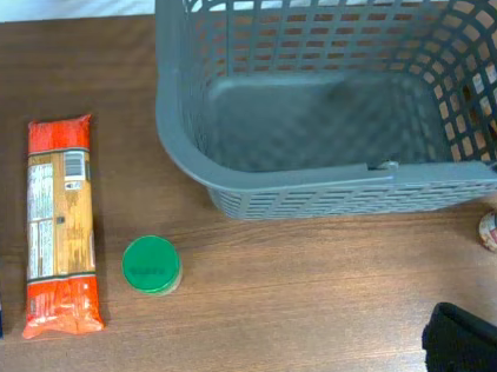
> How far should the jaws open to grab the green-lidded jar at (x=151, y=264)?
I'd put it at 6.7 cm.
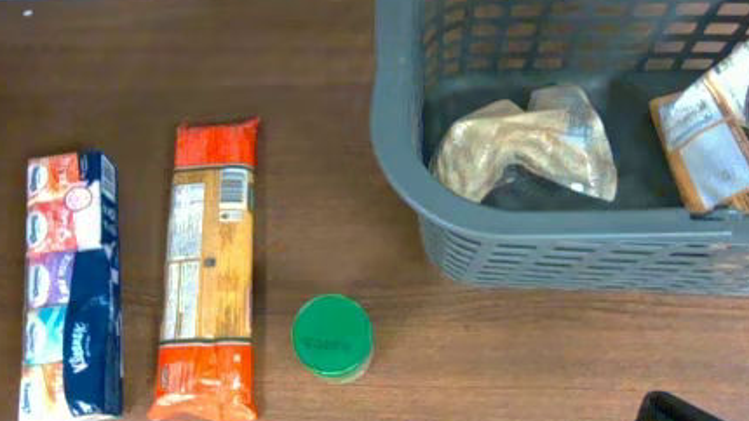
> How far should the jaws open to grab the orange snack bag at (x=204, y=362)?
I'd put it at 8.4 cm.
